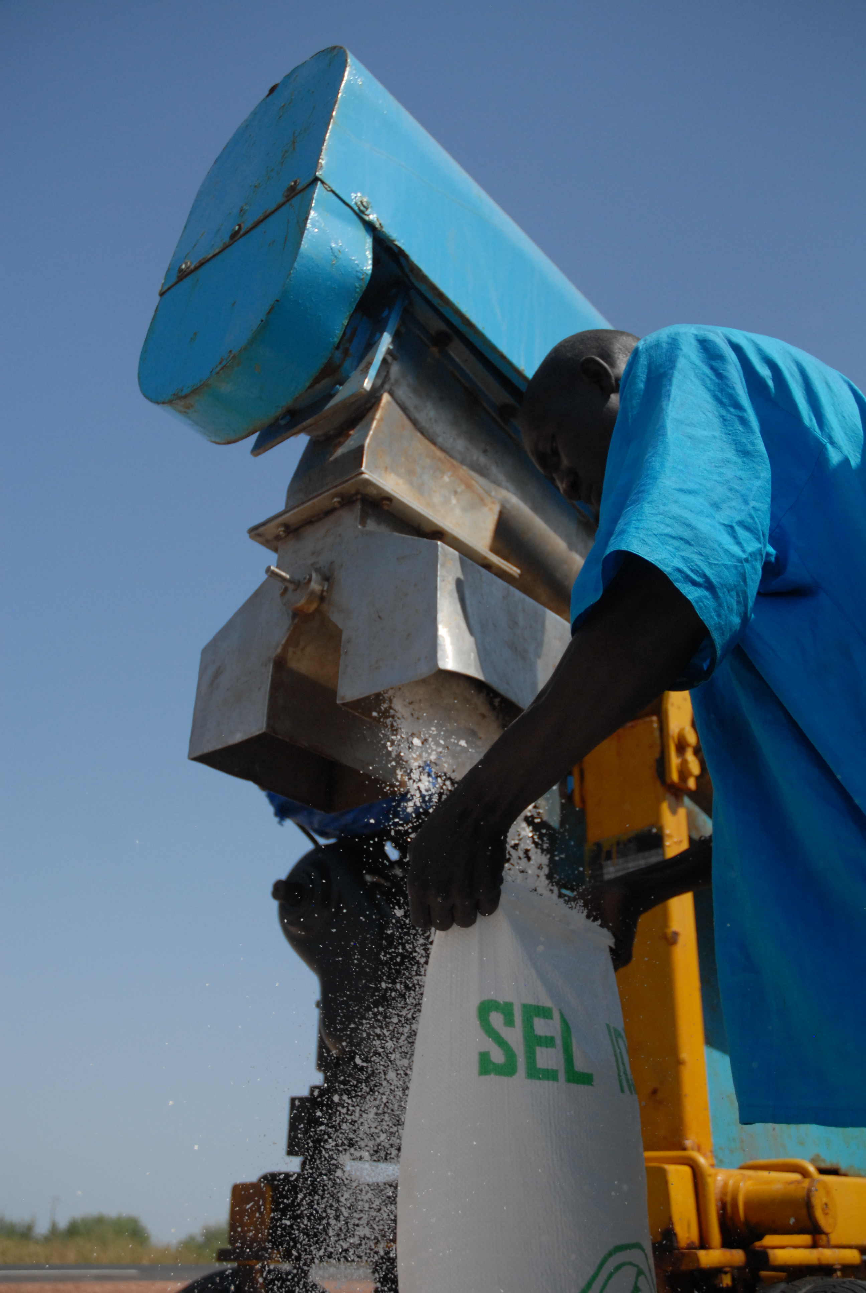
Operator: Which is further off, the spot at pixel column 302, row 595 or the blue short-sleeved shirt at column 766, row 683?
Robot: spot at pixel column 302, row 595
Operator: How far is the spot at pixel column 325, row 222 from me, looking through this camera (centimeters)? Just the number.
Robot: 211.2
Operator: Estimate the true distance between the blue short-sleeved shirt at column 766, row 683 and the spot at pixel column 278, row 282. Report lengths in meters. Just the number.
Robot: 1.146
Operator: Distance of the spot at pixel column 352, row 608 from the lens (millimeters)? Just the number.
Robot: 2009
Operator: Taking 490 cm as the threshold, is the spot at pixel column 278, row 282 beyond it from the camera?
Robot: No.
